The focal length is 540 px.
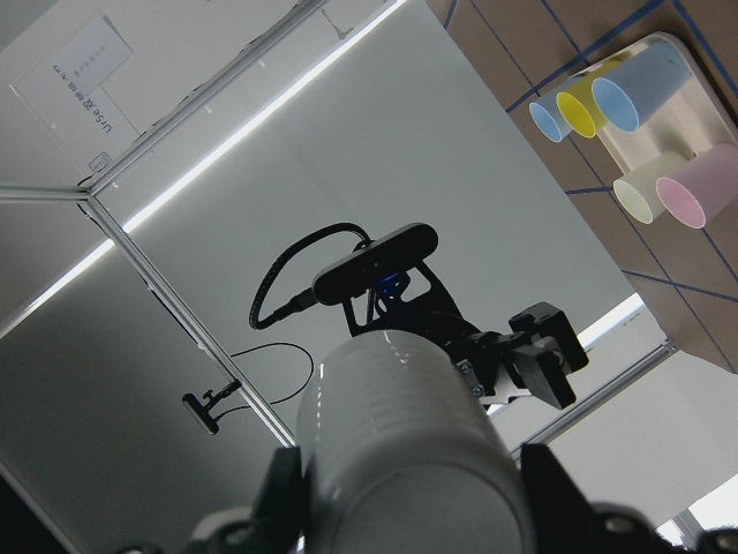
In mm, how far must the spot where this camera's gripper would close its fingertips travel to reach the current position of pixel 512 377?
117

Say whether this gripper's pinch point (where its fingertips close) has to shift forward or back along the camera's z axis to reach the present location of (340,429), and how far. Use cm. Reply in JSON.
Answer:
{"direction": "back", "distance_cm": 2.0}

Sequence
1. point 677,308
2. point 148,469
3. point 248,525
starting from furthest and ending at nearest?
point 148,469
point 677,308
point 248,525

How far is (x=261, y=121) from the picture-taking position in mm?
2383

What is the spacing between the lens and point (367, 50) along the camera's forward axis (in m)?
2.34

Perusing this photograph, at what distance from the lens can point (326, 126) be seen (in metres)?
2.39

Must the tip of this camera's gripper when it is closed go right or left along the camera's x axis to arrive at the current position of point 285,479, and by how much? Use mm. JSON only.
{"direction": "left", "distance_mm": 32}

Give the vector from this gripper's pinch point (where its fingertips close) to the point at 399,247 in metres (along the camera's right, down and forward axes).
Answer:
(0.006, -0.077, 0.183)

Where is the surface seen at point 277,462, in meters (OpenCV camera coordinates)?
(-0.024, 0.047, 0.137)

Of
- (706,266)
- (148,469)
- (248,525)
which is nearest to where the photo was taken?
(248,525)

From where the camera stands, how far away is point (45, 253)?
2441mm

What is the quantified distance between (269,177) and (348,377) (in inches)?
92.32

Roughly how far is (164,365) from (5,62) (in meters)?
1.51

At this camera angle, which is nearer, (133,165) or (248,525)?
(248,525)

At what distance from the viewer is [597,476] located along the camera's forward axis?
2525 millimetres

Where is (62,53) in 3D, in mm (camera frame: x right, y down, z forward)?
(-1358, -983, 2346)

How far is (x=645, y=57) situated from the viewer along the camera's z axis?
1.965 ft

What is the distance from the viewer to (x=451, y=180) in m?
2.42

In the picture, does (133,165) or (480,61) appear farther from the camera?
(133,165)

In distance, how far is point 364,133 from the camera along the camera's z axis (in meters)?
2.39

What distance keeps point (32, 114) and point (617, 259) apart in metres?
2.46

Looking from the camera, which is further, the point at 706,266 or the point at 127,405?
the point at 127,405

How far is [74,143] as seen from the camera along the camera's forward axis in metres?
2.40

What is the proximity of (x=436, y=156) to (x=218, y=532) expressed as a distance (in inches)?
94.43

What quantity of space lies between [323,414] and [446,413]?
1.52 inches

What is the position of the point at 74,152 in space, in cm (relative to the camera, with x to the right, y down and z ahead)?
(-133.7, -55.9, 240.9)

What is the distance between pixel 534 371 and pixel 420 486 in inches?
4.99
